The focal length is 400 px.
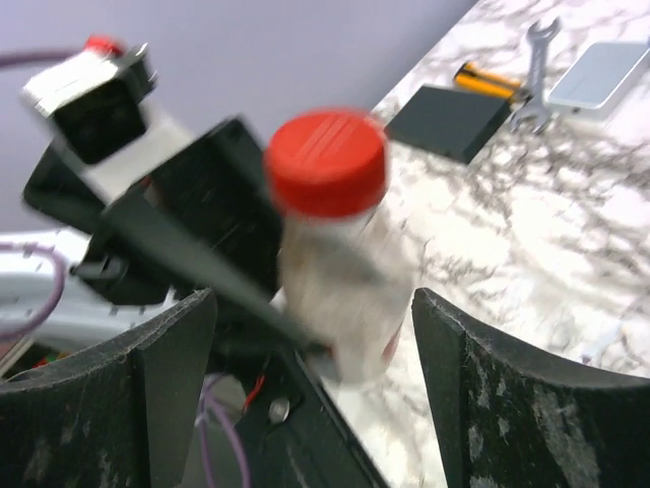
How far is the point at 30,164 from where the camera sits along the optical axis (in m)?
0.54

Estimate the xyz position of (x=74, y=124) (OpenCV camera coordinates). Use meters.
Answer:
(-0.115, -0.056, 0.179)

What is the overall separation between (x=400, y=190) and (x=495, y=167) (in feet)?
0.43

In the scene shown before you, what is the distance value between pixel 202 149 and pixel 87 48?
68mm

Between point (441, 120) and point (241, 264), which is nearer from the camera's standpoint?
point (241, 264)

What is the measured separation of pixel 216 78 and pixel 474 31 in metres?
0.44

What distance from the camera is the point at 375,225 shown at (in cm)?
15.3

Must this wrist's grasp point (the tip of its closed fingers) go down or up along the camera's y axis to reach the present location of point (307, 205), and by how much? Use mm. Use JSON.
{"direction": "up", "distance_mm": 32}

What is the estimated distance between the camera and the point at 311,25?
647 millimetres

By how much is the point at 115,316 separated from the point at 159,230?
0.964ft

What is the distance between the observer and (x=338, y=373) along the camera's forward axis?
18.8 cm

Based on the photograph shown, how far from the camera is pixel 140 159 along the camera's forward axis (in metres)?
0.21

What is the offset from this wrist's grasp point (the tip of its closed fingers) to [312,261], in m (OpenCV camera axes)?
(0.000, -0.014, 0.003)

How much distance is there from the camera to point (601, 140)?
1.447ft

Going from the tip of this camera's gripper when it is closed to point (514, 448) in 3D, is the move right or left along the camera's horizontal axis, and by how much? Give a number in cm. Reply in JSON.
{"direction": "right", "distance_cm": 3.9}

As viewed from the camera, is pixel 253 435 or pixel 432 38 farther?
pixel 432 38

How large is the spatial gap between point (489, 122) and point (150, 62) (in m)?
0.48

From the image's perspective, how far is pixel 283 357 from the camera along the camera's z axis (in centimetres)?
52.3

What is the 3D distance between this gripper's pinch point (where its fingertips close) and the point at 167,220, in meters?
0.09

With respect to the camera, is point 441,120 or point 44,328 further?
point 441,120

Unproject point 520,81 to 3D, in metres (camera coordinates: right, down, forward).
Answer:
(0.271, -0.233, 0.556)

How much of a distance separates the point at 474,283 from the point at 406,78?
1.446ft

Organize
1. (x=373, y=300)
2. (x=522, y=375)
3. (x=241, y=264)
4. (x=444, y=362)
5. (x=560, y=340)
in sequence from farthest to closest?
(x=560, y=340), (x=241, y=264), (x=373, y=300), (x=444, y=362), (x=522, y=375)

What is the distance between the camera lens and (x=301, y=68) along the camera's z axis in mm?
672

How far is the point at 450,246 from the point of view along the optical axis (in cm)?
47.9

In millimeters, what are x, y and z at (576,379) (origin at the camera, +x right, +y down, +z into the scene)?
(41, 22, 64)

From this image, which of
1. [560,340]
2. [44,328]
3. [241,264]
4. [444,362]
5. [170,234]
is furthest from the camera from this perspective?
[44,328]
